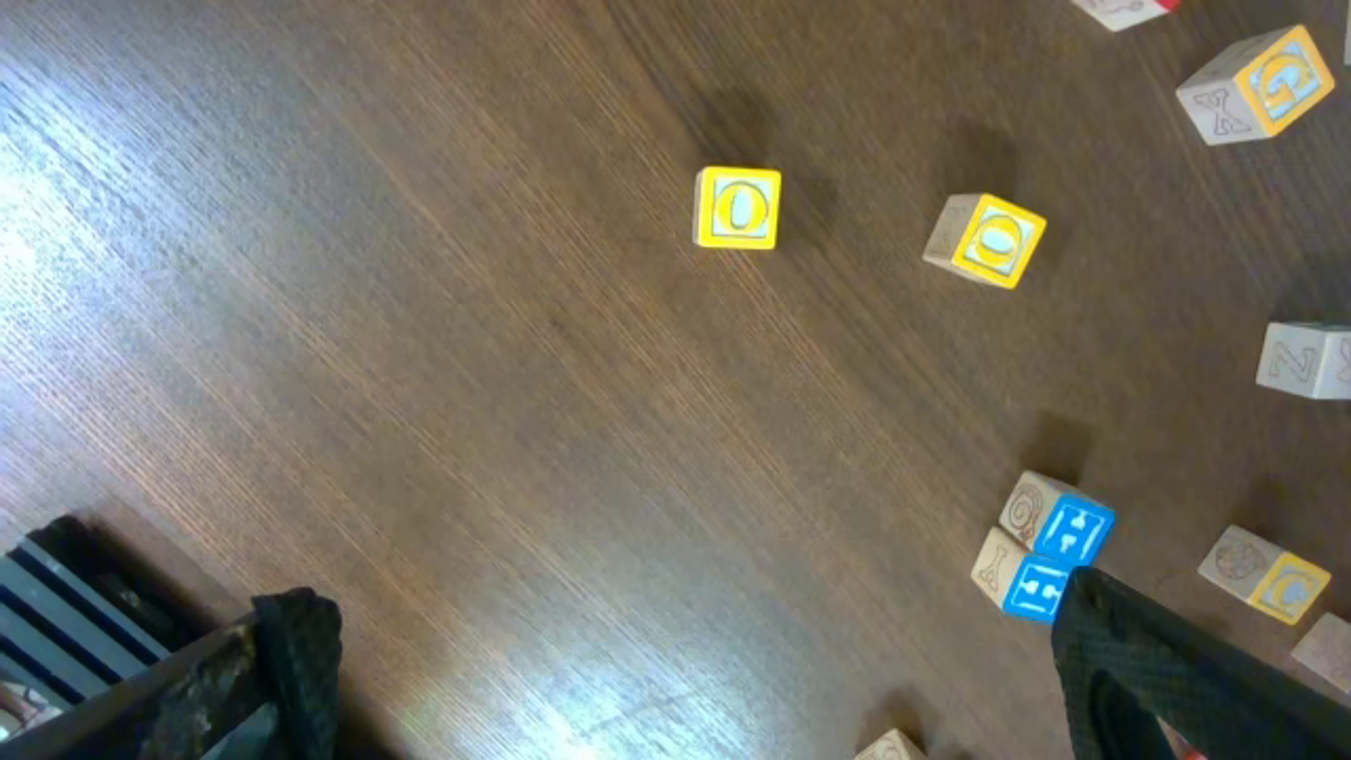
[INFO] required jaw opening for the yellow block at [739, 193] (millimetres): 32
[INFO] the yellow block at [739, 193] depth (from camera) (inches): 10.5
